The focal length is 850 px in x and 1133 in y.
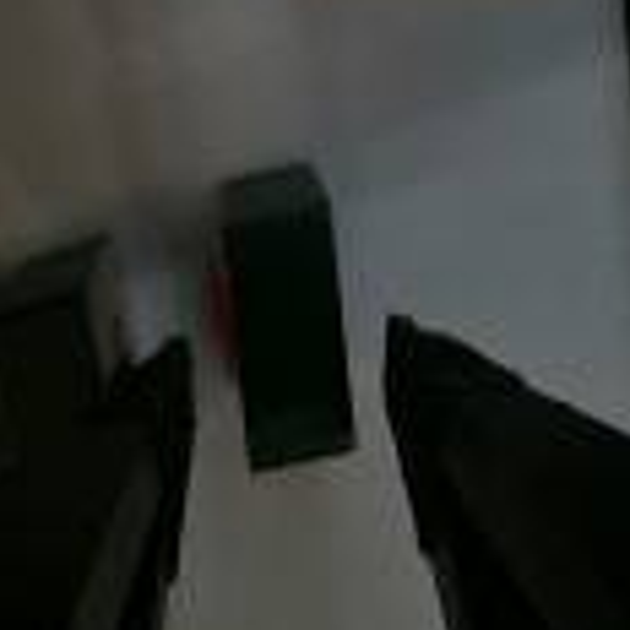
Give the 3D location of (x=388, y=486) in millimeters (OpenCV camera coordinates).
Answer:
(17, 31, 208)

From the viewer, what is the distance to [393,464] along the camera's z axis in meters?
0.21

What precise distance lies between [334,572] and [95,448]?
11.9cm

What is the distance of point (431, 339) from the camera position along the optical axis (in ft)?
0.44

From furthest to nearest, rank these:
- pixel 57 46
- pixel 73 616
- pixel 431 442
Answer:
1. pixel 57 46
2. pixel 431 442
3. pixel 73 616

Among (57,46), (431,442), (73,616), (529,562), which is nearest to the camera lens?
(73,616)

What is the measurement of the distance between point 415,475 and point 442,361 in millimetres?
19

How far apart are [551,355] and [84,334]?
0.11m

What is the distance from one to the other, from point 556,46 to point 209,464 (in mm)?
106

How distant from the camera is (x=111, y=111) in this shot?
0.594 feet

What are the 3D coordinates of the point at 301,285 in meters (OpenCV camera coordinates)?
(-0.003, -0.004, 0.153)

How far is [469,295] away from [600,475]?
107 mm

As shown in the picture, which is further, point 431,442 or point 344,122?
point 344,122

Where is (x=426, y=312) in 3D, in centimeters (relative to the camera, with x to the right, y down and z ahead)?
(2.5, -0.1, 19.9)

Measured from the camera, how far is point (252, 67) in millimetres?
182

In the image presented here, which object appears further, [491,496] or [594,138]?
[594,138]

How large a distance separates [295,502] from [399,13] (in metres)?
0.09

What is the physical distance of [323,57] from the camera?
0.18m

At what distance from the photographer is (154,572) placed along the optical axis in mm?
122

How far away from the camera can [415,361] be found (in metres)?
0.13

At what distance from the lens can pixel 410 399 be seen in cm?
13.7

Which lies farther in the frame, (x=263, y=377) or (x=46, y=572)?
(x=263, y=377)

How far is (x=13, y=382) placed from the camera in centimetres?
15.8
